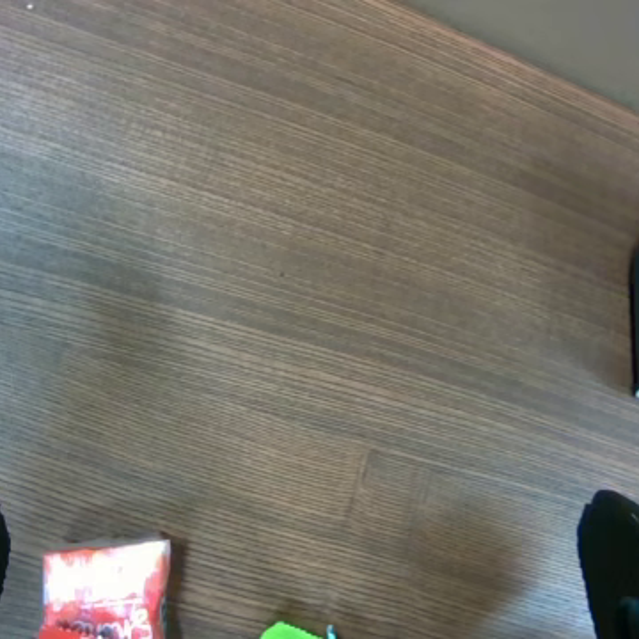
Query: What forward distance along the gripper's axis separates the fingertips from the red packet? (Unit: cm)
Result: 9.5 centimetres
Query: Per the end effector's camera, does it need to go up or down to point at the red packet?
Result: down
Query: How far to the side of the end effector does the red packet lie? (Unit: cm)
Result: left 7.9 centimetres
